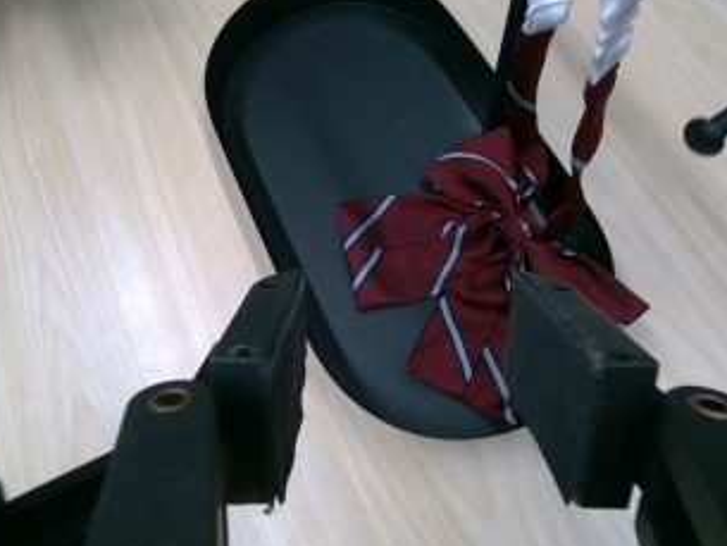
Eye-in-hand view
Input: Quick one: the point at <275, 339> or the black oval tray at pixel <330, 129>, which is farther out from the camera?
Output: The black oval tray at pixel <330, 129> is deeper.
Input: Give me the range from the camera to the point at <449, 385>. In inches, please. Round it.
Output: Estimated at 10 in.
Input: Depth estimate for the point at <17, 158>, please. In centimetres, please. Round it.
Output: I'd estimate 33 cm.
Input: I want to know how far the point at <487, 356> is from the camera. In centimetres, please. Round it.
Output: The point at <487, 356> sits about 26 cm away.
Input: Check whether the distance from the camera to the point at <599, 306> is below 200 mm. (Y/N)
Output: N.
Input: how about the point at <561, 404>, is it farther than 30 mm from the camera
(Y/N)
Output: Y.
